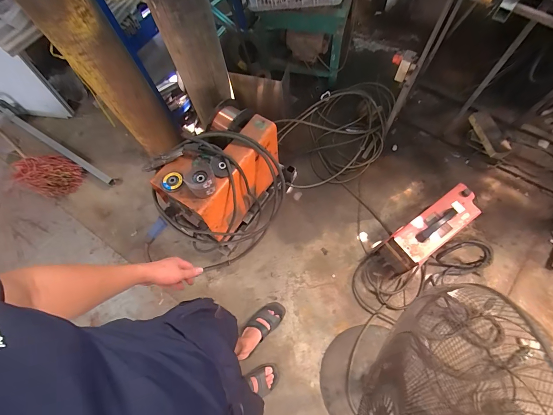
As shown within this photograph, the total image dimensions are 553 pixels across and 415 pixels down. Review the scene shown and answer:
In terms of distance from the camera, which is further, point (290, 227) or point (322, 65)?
point (322, 65)

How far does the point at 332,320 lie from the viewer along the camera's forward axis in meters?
1.31

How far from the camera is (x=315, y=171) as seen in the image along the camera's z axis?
5.323ft

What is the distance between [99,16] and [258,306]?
4.790ft

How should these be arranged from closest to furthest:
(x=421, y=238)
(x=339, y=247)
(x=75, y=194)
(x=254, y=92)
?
(x=421, y=238), (x=339, y=247), (x=254, y=92), (x=75, y=194)

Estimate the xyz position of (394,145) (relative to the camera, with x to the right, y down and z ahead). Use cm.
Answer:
(69.2, -36.4, 166.0)

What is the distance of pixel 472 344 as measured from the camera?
122.6cm

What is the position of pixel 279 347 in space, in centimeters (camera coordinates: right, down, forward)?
(1.2, 63.6, 129.1)

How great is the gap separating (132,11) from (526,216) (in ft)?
7.65

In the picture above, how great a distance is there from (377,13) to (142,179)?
7.015ft

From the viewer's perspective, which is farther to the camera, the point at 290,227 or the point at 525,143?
the point at 525,143

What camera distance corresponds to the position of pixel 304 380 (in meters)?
1.23

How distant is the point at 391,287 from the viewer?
1.35 meters

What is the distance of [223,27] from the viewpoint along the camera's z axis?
2132 mm

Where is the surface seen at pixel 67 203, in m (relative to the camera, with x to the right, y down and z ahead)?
(-1.351, -0.023, 1.835)

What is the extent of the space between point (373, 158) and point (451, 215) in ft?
1.82

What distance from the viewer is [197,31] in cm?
109.8

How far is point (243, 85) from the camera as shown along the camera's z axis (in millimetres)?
1587

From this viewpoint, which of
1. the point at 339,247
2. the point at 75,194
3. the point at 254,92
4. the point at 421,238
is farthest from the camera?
the point at 75,194

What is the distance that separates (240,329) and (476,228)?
4.280ft

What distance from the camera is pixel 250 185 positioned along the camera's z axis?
1278mm

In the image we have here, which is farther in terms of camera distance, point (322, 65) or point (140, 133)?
point (322, 65)

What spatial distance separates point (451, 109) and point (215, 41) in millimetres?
1420
